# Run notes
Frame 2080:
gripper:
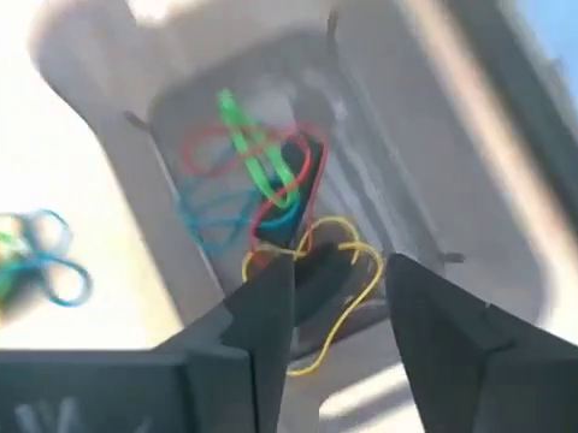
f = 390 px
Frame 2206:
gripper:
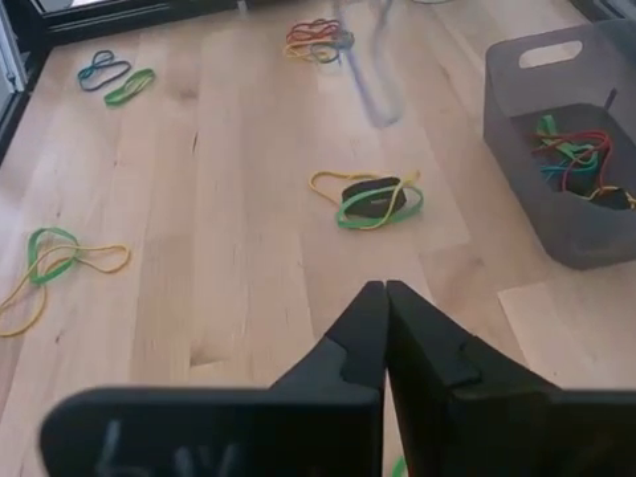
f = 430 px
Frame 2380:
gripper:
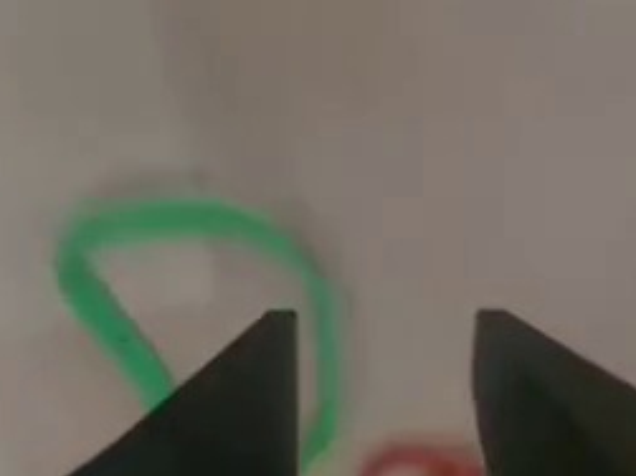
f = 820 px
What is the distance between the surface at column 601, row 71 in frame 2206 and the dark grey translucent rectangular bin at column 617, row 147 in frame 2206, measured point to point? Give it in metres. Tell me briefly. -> Around 0.074 m.
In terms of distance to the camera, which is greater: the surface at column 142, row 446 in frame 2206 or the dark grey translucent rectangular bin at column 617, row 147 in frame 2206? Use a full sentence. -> My answer is the dark grey translucent rectangular bin at column 617, row 147 in frame 2206.
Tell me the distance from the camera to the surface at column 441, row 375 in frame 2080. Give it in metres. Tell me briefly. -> Close to 0.074 m.
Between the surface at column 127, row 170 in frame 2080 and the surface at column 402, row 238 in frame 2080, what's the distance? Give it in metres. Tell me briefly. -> I'd say 0.163 m.
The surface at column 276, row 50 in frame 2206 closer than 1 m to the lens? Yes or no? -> yes
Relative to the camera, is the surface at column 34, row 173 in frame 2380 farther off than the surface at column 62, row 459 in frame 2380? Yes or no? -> no
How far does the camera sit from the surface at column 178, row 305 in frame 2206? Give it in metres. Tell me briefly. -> I'd say 0.357 m.
